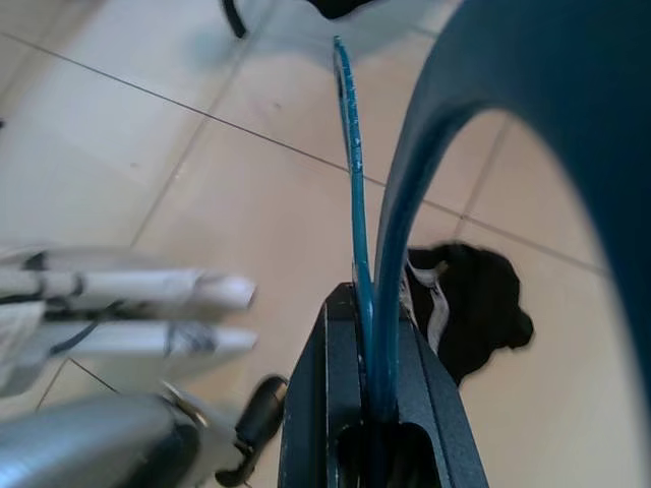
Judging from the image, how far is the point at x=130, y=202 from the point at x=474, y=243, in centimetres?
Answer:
72.1 cm
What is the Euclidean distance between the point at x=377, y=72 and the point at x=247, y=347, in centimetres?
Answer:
60.4 cm
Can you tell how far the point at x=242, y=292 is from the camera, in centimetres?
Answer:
74.2 cm
